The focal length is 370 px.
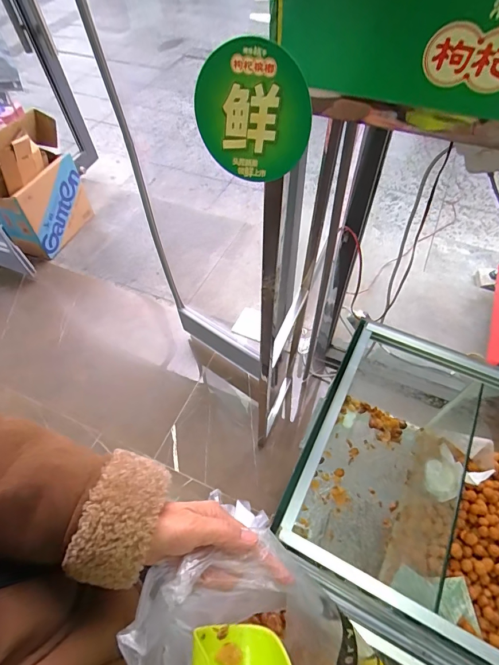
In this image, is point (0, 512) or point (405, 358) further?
point (405, 358)

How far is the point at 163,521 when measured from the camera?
30.1 centimetres

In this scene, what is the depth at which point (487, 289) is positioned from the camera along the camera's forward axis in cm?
152.1

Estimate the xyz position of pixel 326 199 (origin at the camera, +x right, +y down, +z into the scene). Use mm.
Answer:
(155, -270, 744)

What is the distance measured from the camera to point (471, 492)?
1.808 ft

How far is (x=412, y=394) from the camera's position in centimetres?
128.4

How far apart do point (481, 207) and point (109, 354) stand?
1.84 metres

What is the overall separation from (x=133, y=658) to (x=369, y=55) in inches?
22.49

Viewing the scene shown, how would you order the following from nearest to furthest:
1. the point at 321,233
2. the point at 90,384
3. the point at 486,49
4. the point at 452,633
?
the point at 486,49
the point at 452,633
the point at 321,233
the point at 90,384

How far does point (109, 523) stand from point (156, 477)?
0.170 feet

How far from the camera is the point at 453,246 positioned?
1.67 m

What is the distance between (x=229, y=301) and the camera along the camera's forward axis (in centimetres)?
158.2

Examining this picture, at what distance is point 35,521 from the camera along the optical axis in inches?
11.29

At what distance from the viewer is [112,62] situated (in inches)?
83.91

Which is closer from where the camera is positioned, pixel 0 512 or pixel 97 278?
pixel 0 512

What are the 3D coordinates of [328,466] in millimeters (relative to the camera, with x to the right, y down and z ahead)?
(134, 229, 627)

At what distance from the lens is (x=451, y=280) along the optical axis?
1.58m

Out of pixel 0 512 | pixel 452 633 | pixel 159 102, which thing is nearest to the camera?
pixel 0 512

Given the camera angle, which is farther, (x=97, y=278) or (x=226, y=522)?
(x=97, y=278)

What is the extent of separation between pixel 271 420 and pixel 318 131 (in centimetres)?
95.0

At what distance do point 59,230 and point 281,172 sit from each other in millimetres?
1703

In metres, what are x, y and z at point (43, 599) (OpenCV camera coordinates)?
(-0.168, 0.218, 0.300)

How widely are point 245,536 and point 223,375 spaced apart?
1176 millimetres
